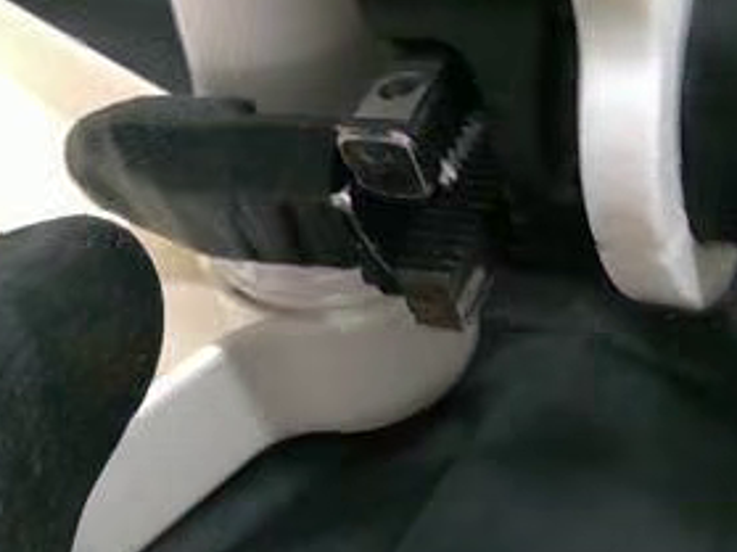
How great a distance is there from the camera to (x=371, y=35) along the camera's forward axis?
0.504ft

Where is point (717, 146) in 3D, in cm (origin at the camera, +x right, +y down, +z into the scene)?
(4.0, -1.5, 12.4)

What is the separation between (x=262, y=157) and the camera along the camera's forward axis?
149 mm

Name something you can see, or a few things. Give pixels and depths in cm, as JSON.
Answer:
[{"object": "corner socket", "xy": [291, 368], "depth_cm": 19.0}]

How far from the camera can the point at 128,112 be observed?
168 millimetres

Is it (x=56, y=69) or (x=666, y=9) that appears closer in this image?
(x=666, y=9)

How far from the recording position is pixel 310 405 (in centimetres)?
19.5

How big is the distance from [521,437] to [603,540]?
0.03 meters

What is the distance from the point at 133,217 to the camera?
0.589ft

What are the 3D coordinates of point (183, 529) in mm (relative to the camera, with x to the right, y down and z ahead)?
(-32, 44, 192)

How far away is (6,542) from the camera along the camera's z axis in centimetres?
6.9

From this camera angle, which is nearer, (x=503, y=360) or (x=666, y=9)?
(x=666, y=9)

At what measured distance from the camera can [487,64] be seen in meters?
0.14

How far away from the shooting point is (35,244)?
86 mm

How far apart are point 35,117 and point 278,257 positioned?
0.482 ft

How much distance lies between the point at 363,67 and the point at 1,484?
0.10m

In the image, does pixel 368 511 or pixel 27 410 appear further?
pixel 368 511
